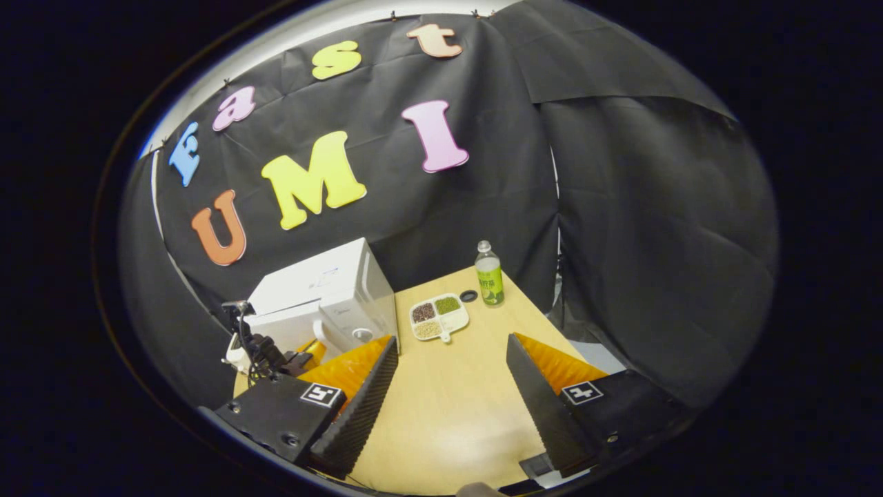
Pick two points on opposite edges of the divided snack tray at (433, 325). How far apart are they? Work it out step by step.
True size ≈ 15.4 cm
Edge pixels: (412, 330), (466, 310)
Size in the image = sqrt((466 - 412)^2 + (330 - 310)^2) = 58 px
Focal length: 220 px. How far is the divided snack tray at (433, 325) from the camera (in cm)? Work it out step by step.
Depth = focal length * true size / size in the image = 220 * 15.4 / 58 = 58.4 cm
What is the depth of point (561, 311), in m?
1.13
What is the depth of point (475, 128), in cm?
63.6
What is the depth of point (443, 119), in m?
0.60
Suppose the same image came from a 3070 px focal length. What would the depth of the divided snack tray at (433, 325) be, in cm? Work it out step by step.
Depth = focal length * true size / size in the image = 3070 * 15.4 / 58 = 815.1 cm
